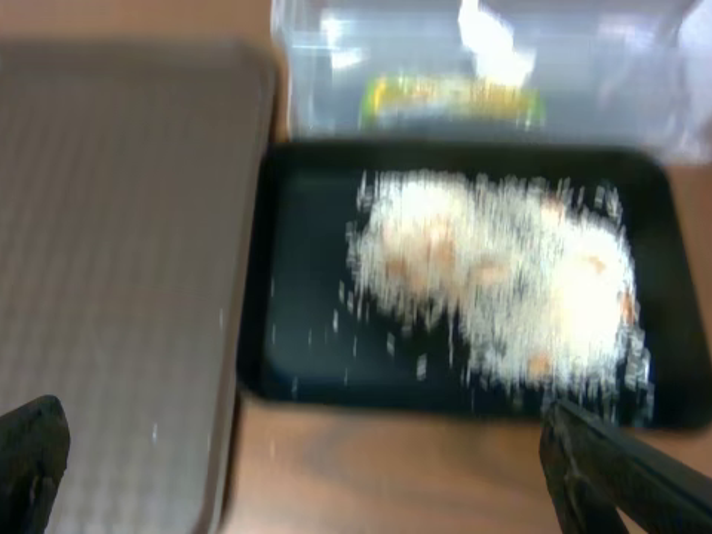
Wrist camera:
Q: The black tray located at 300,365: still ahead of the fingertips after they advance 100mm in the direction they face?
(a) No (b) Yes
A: b
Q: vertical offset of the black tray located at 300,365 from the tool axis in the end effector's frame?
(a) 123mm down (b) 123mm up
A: a
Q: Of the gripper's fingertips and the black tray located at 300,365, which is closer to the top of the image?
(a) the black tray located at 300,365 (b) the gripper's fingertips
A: a
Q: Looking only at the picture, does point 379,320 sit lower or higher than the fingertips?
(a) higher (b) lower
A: a
